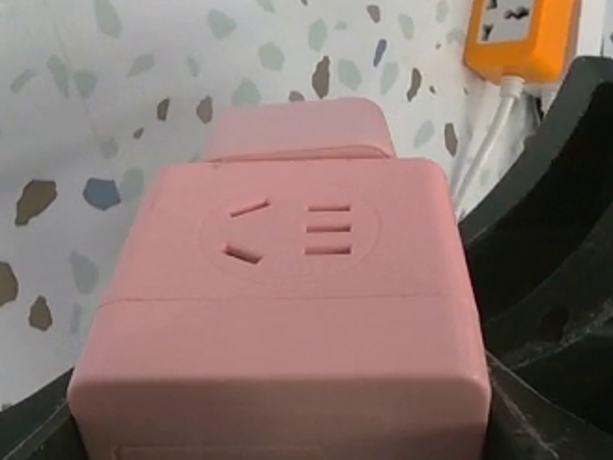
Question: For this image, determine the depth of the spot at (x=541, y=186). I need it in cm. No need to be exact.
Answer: The spot at (x=541, y=186) sits about 19 cm away.

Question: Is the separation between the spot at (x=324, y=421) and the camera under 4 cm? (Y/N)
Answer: N

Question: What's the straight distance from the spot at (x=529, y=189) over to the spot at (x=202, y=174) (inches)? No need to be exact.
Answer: The distance is about 4 in.

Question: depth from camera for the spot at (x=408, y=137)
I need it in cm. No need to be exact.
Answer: Somewhere near 40 cm.

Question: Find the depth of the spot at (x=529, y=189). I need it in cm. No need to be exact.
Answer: The spot at (x=529, y=189) sits about 19 cm away.

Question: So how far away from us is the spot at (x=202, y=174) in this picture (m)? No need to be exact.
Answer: 0.14 m.

